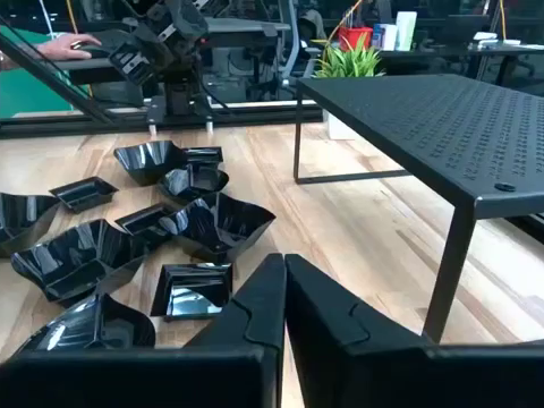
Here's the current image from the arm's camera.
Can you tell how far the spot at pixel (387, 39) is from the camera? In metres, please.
2.339 m
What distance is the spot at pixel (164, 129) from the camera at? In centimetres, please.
69.0 cm
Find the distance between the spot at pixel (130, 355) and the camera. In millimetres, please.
34 mm
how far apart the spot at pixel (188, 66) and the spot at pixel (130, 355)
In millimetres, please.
674 mm
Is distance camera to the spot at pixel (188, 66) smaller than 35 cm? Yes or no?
No
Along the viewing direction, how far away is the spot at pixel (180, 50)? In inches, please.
19.8 in
